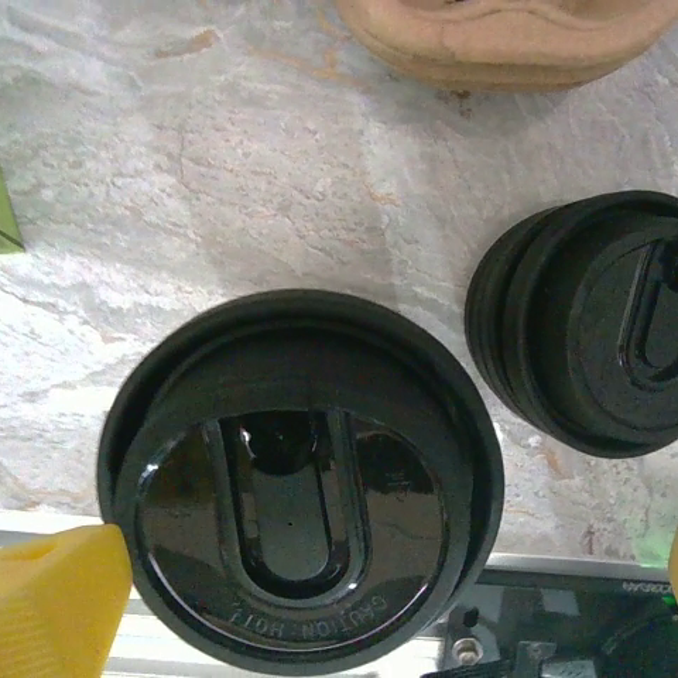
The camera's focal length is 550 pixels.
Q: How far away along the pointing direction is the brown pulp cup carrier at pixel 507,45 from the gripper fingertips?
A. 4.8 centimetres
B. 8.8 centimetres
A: B
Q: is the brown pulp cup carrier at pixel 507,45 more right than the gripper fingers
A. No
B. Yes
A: B
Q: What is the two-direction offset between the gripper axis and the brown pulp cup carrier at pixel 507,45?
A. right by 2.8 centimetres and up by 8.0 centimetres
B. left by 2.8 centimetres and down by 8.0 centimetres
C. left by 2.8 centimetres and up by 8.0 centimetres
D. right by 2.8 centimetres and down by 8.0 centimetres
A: A
